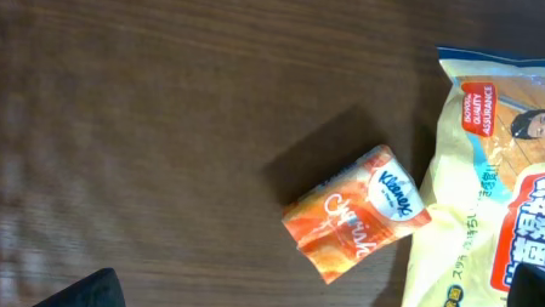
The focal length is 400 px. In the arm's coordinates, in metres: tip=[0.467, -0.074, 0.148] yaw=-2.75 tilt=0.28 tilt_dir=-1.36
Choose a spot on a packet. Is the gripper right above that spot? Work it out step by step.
Packet: pixel (529, 180)
Spot straight below the gripper: (305, 157)
Error right in the image ~ 0.123 m
Error up in the image ~ -0.005 m
Image right, in the arm's axes = (cos(yaw), sin(yaw)) = (cos(-2.75), sin(-2.75)) = (-0.924, -0.382)
Image up, in the arm's axes = (-sin(yaw), cos(yaw)) = (0.382, -0.924)
Move = error right * image right + error up * image up = 0.123 * (-0.924, -0.382) + (-0.005) * (0.382, -0.924) = (-0.116, -0.042) m
New position = tip + move = (0.467, -0.074) + (-0.116, -0.042) = (0.351, -0.116) m
Distance to move = sqrt((-0.116)**2 + (-0.042)**2) = 0.123 m
Lined up (within 0.02 m)? 0.123 >= 0.02, so no
